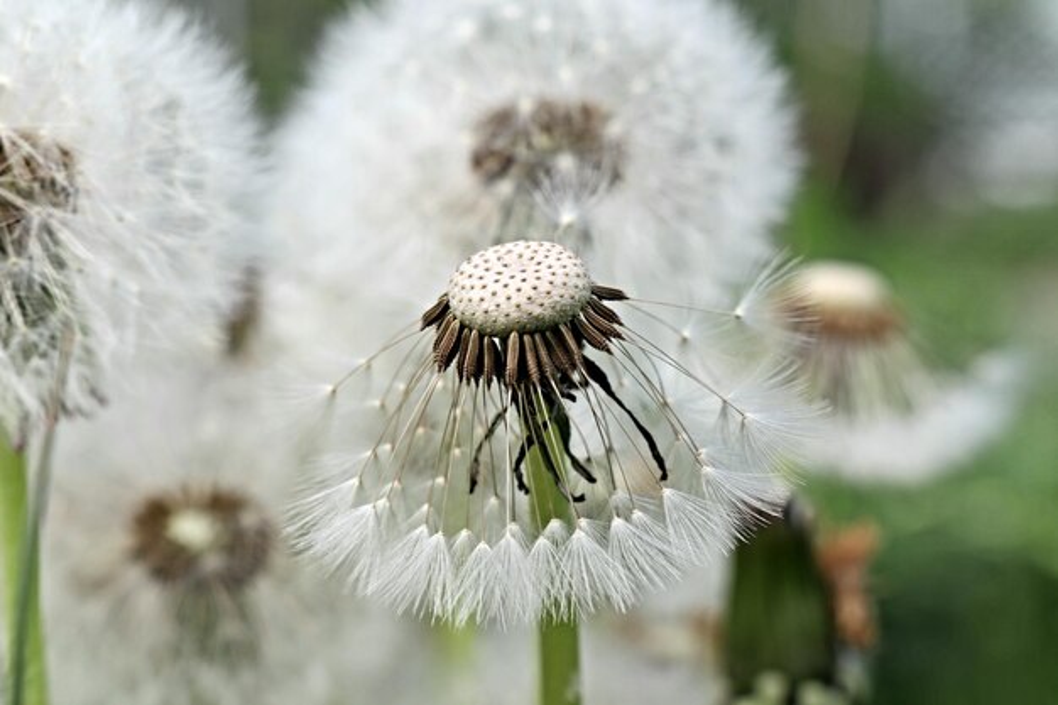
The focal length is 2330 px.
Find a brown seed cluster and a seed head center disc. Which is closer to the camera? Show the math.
Brown seed cluster: at (545, 142), depth ≈ 25.3 cm
Seed head center disc: at (519, 288), depth ≈ 17.7 cm
Comparison: 17.7 < 25.3
Closer: seed head center disc
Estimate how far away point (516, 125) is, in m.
0.256
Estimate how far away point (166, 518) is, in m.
0.260
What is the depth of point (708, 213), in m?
0.261
